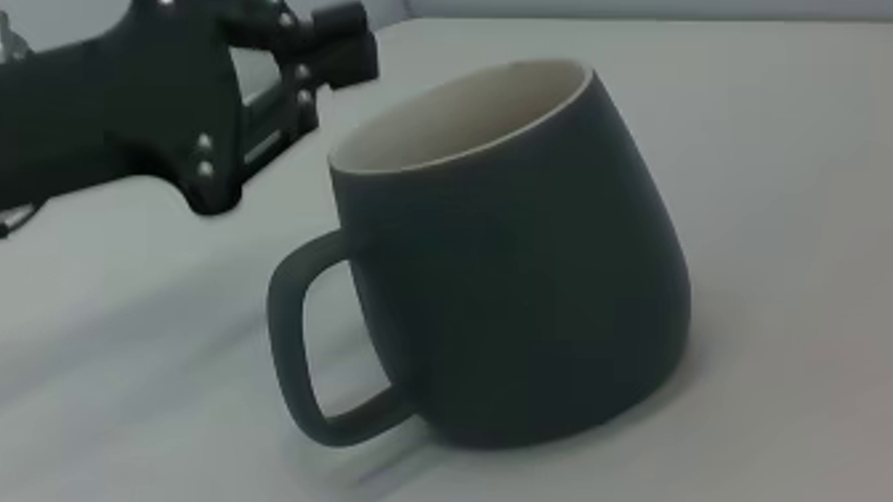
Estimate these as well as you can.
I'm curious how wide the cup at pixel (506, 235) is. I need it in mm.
121
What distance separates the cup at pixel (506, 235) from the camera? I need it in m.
0.441
